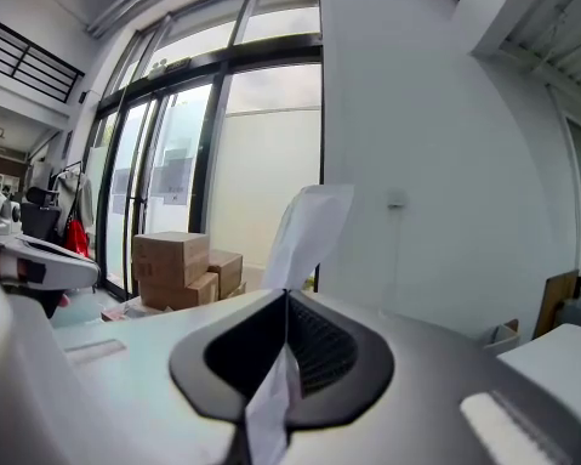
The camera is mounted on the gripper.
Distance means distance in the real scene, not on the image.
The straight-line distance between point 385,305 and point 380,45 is 157 cm.
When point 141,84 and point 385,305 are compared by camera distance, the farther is point 141,84.
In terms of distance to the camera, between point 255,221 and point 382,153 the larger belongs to point 255,221.
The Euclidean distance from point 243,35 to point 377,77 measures 158 cm.
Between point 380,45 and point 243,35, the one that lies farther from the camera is point 243,35.
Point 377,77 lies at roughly 77 cm from the camera.
